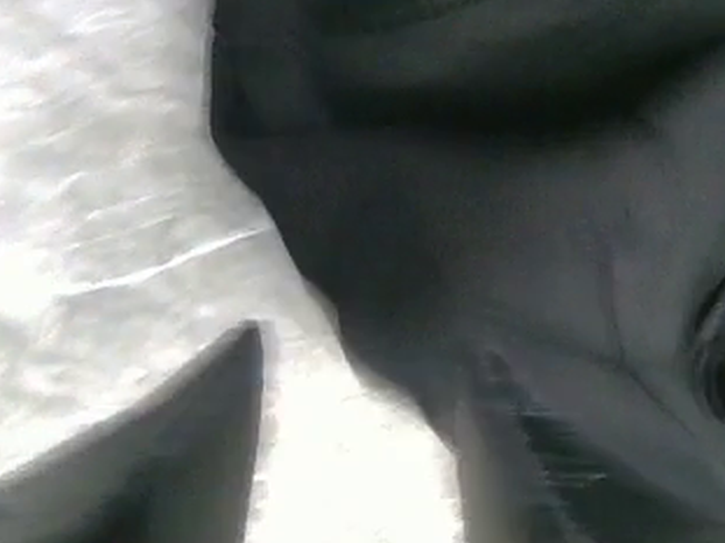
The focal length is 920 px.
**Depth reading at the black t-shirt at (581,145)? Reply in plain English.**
The camera is 191 mm from the black t-shirt at (581,145).

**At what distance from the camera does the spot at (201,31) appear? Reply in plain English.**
I'd say 168 mm.

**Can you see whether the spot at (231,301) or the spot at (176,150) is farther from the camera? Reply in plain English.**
Looks like the spot at (231,301).

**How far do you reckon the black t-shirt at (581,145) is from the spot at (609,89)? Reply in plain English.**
~13 mm

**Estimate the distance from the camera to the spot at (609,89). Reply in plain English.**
Maybe 188 mm.

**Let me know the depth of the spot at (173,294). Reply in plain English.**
Maybe 206 mm.

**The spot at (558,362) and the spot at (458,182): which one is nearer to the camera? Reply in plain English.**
The nearer one is the spot at (458,182).

